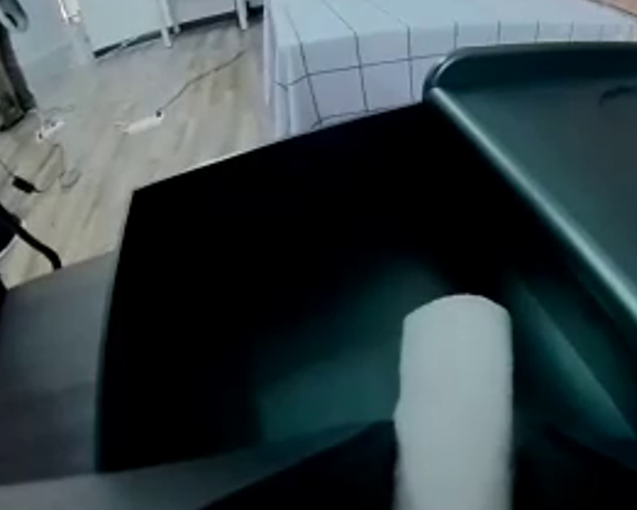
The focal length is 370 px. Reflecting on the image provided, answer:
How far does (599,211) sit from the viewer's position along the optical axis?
0.07 metres

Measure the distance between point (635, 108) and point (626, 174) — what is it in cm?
5.4

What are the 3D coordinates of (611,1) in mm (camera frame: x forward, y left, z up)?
(442, -491, 486)

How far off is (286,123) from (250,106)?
165.4 cm

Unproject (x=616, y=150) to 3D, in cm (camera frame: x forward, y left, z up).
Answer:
(8.6, -9.0, 3.4)

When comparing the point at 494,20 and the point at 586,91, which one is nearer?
the point at 586,91

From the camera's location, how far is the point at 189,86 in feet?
7.79

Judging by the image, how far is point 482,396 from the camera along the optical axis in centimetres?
8.8

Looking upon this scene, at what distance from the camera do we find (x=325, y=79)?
448 mm

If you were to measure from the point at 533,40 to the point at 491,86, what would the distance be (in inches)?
17.68

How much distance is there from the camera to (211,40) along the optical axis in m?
3.10

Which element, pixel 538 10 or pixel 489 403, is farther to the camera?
pixel 538 10

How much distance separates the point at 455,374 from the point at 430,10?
0.55 m

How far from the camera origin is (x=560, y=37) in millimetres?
419

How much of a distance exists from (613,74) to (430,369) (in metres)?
0.16

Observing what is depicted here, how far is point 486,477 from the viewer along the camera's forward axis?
79 mm

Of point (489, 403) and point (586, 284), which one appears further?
point (489, 403)

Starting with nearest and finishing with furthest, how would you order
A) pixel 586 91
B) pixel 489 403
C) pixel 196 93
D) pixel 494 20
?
1. pixel 489 403
2. pixel 586 91
3. pixel 494 20
4. pixel 196 93

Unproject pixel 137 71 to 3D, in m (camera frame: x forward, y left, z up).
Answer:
(2.877, 1.521, 1.404)

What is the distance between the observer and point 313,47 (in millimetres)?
421

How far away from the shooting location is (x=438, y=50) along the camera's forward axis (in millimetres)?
432

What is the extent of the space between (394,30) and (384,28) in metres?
0.01

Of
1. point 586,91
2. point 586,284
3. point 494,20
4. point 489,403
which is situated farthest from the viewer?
point 494,20
